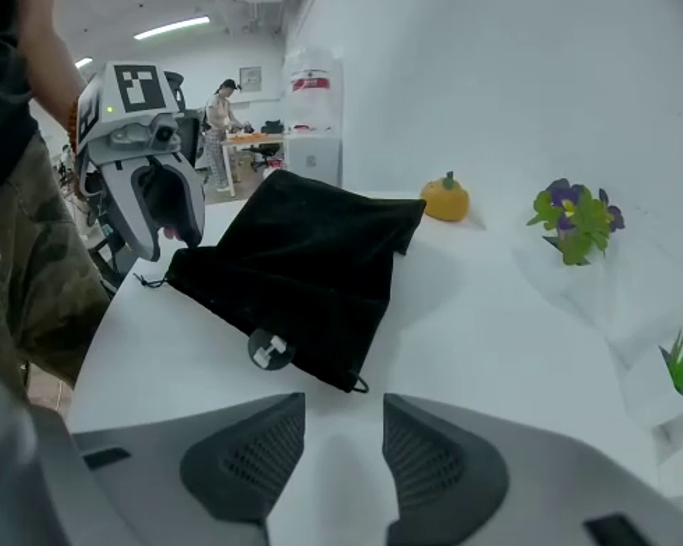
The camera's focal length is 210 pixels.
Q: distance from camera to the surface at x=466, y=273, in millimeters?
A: Depth: 258 mm.
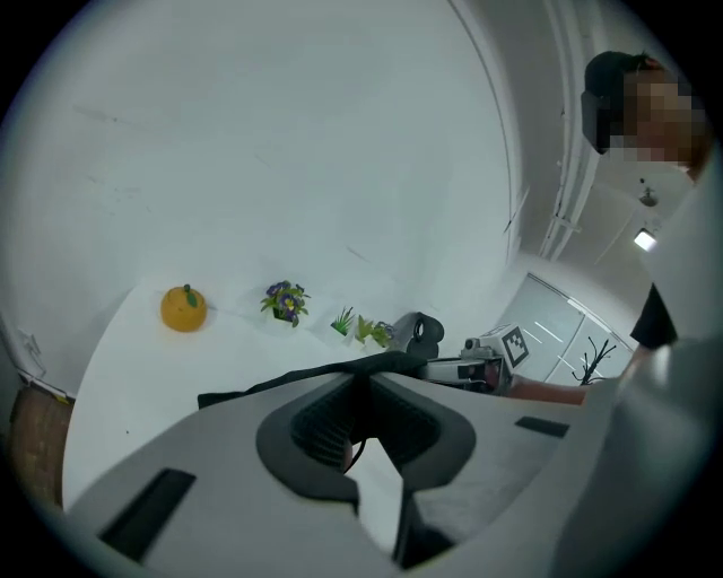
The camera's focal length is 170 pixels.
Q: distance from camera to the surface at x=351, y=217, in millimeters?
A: Depth: 456 mm.
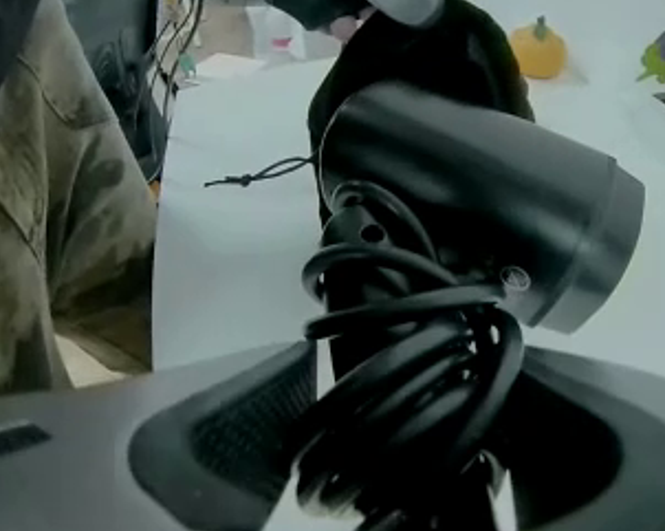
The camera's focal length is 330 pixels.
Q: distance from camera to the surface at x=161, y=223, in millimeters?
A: Depth: 306 mm.
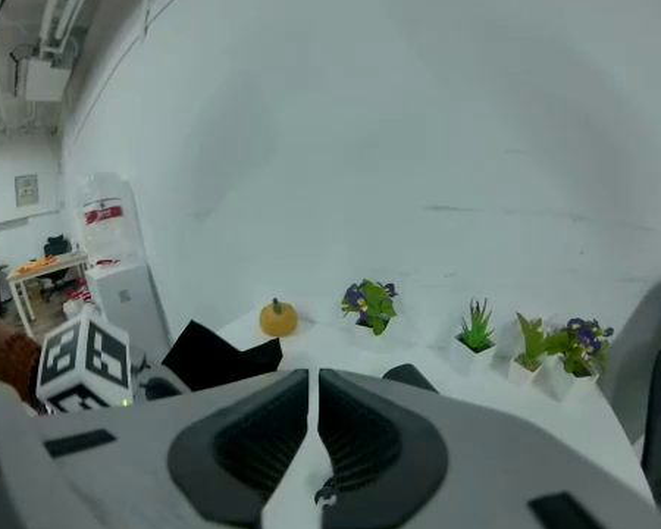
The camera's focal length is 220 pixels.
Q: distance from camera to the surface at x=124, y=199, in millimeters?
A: Depth: 848 mm.
